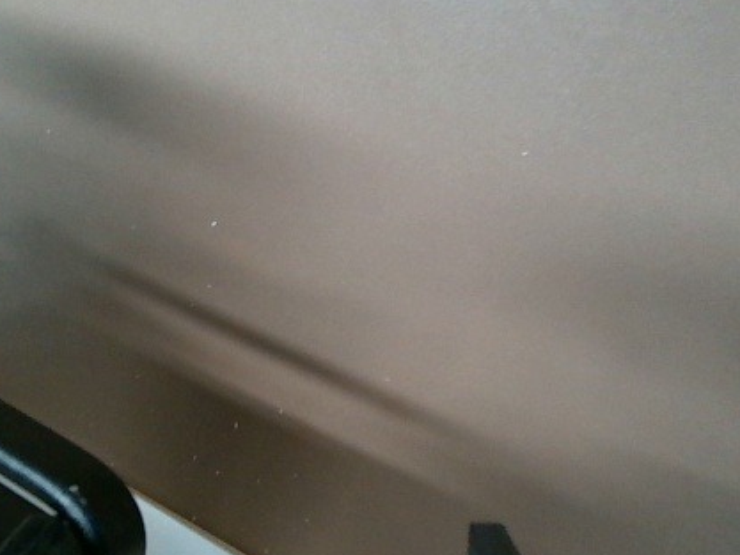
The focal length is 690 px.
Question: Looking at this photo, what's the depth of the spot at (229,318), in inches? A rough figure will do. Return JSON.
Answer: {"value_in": 12}

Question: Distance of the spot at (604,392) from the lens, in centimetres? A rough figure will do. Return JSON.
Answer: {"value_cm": 24}

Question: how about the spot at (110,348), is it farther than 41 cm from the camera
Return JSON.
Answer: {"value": false}

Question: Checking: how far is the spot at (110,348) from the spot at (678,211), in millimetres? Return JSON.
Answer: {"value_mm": 246}

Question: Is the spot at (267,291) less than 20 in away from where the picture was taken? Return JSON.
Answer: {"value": true}

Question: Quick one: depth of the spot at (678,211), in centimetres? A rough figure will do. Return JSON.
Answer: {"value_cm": 22}

